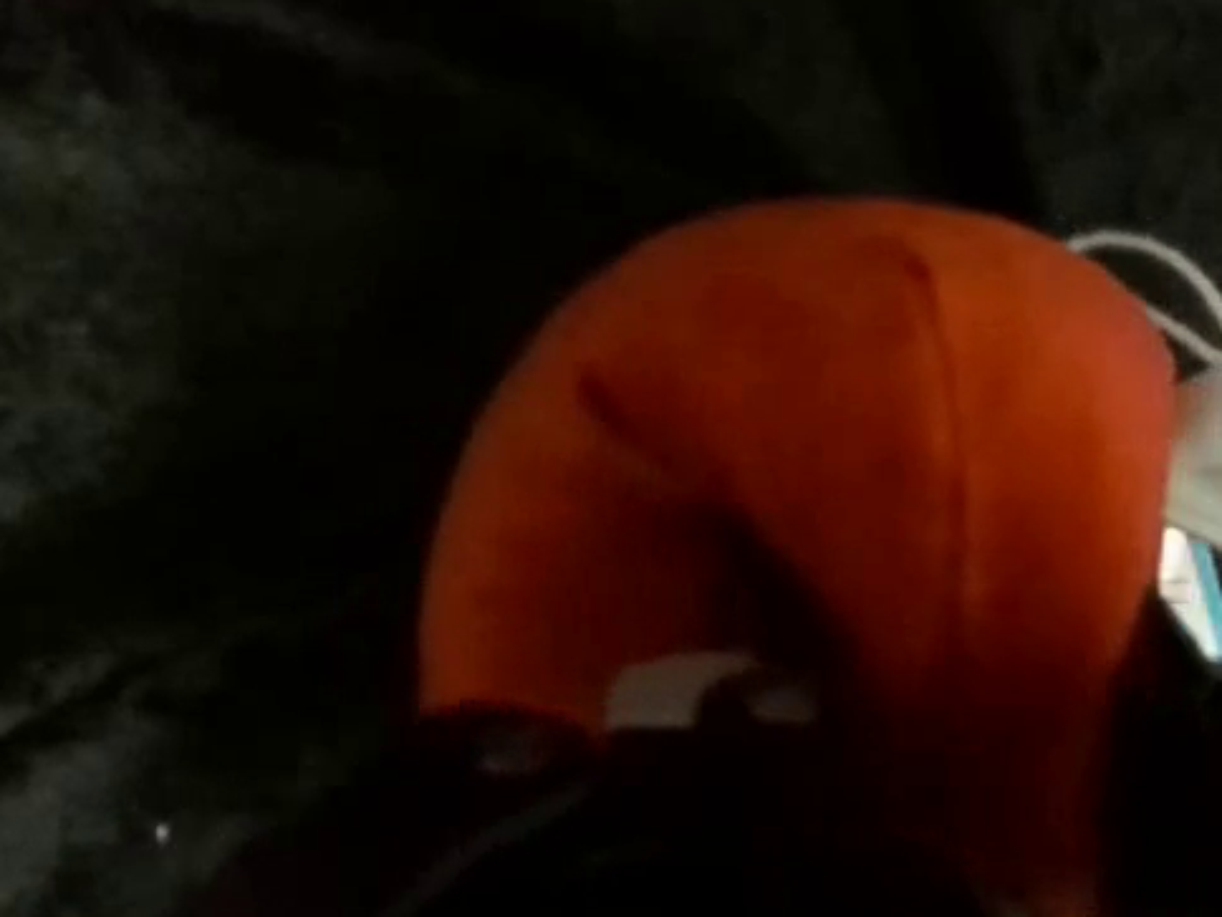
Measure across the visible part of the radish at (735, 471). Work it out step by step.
Real size ≈ 5.7 cm
Opposite edges: (511, 371), (1129, 648)
Size in pixels = √((1129 − 511)² + (648 − 371)²) = 677 px
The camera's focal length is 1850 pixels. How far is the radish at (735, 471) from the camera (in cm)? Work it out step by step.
Depth = focal length × real size ÷ size in pixels = 1850 × 5.7 ÷ 677 = 15.6 cm
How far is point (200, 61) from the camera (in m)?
0.18
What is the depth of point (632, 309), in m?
0.16
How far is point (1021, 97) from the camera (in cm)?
20.1
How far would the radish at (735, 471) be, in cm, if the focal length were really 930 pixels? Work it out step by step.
Depth = focal length × real size ÷ size in pixels = 930 × 5.7 ÷ 677 = 7.8 cm
